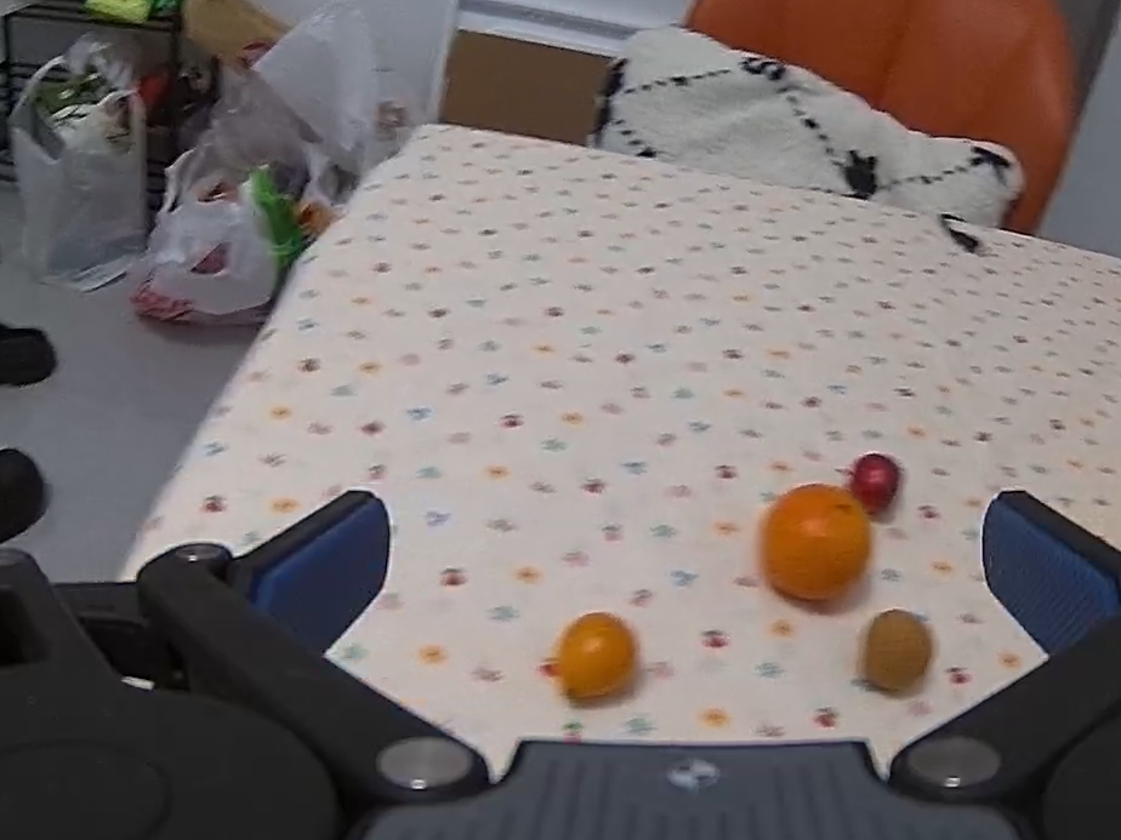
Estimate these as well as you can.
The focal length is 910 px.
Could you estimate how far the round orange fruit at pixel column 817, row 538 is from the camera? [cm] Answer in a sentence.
The round orange fruit at pixel column 817, row 538 appears at a camera distance of 29.5 centimetres.

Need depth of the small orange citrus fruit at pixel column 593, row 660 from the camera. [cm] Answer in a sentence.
The z-distance from the camera to the small orange citrus fruit at pixel column 593, row 660 is 24.8 centimetres.

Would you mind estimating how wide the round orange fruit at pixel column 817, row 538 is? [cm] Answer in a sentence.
In reality, the round orange fruit at pixel column 817, row 538 is 3.8 centimetres wide.

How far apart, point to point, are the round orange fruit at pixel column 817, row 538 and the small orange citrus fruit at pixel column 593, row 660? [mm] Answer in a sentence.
The real-world distance between the round orange fruit at pixel column 817, row 538 and the small orange citrus fruit at pixel column 593, row 660 is approximately 88 millimetres.

